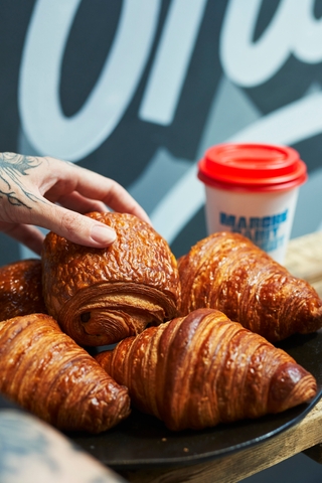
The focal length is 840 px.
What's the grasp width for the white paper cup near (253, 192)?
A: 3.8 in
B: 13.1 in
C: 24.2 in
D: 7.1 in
A

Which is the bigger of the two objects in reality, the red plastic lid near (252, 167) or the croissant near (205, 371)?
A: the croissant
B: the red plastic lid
A

